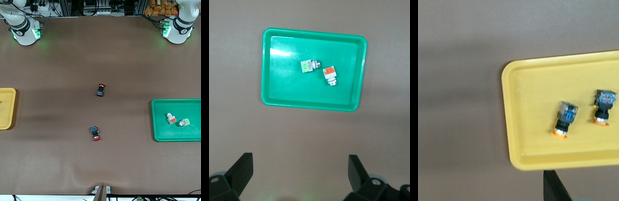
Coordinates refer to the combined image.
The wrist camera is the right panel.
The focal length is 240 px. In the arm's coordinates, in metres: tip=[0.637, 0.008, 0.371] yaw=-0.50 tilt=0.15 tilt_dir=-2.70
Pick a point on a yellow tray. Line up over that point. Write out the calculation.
Yellow tray: at (537, 101)
Where the gripper would land: (499, 76)
Offset right in the picture ~ 0.089 m
Offset up in the picture ~ -0.060 m
Picture right, in the arm's axes = (cos(yaw), sin(yaw)) = (cos(-0.50), sin(-0.50)) = (0.878, -0.479)
Picture up, in the arm's axes = (-sin(yaw), cos(yaw)) = (0.479, 0.878)
Move = offset right * picture right + offset up * picture up = 0.089 * (0.878, -0.479) + (-0.060) * (0.479, 0.878) = (0.049, -0.095) m
New position = tip + move = (0.637, 0.008) + (0.049, -0.095) = (0.686, -0.087) m
Length of the move = sqrt(0.049**2 + (-0.095)**2) = 0.107 m
Already lined up (within 0.02 m)? 0.107 >= 0.02, so no
